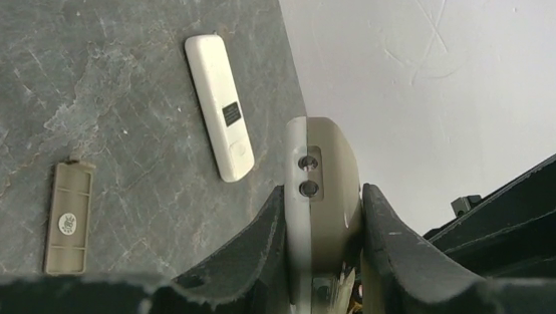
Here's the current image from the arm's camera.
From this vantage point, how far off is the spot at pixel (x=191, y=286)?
8 centimeters
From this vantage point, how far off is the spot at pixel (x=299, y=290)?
12 centimeters
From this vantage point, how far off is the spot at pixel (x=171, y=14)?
37 centimeters
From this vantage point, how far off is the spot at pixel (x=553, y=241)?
17 centimeters
